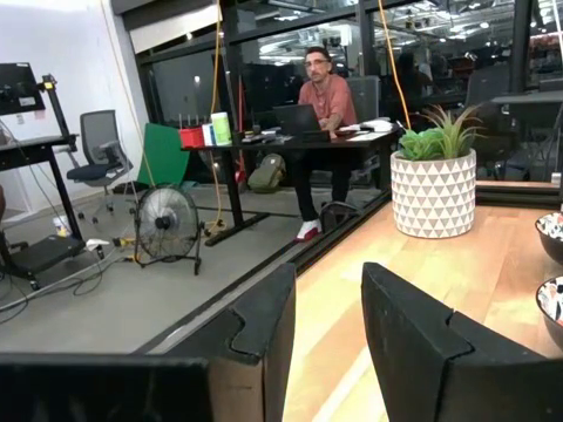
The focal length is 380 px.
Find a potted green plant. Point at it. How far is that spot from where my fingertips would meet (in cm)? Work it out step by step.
Where the fingertips would meet: pixel (331, 281), depth ≈ 11.0 cm
Potted green plant: pixel (432, 164), depth ≈ 56.6 cm
Forward = object depth - fingertip depth = 56.6 - 11.0 = 45.6 cm
Right of the fingertips ≈ 19.3 cm
Down from the fingertips ≈ -9.5 cm
Straight-line distance = √(forward² + right² + down²) = √(45.6² + 19.3² + (-9.5)²) = 50.4 cm
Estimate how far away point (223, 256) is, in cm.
272.1
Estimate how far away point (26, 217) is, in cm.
365.9
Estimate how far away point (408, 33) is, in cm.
321.4
